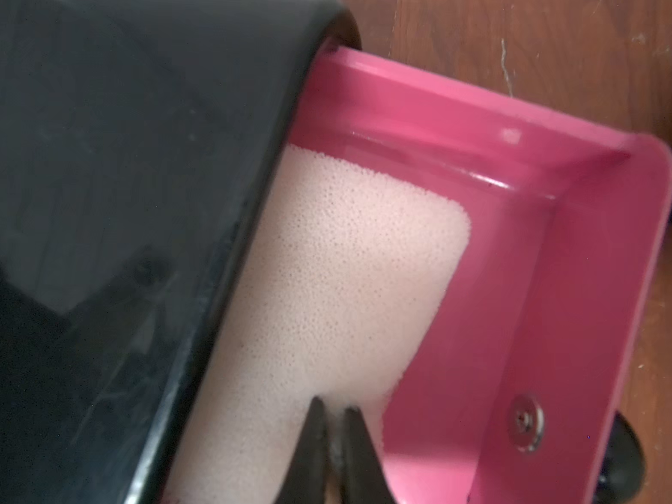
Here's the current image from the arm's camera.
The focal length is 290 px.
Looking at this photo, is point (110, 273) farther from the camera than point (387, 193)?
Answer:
no
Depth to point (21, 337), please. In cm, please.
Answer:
about 7.6cm
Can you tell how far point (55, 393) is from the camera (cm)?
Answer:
about 7.3cm
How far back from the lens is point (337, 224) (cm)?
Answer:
about 9.8cm
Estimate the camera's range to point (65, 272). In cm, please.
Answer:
about 7.7cm
